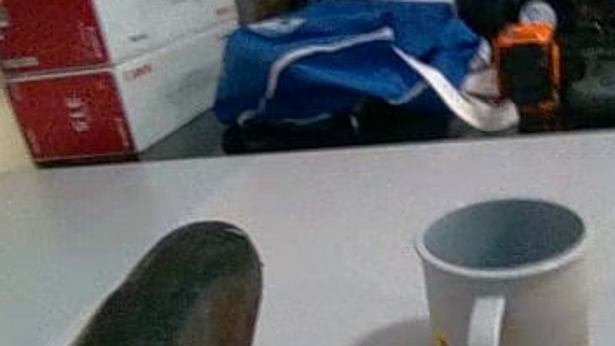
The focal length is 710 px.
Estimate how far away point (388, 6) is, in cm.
83.3
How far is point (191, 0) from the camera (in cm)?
96.2
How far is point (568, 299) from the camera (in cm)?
30.6
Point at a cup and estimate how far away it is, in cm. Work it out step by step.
Pixel: (516, 324)
Opposite edges: (431, 320), (586, 292)
Apparent size = √((586 − 431)² + (320 − 292)²) = 158 px
Actual size ≈ 7.0 cm
Depth = focal length × actual size / apparent size = 710 × 7.0 / 158 = 31.5 cm
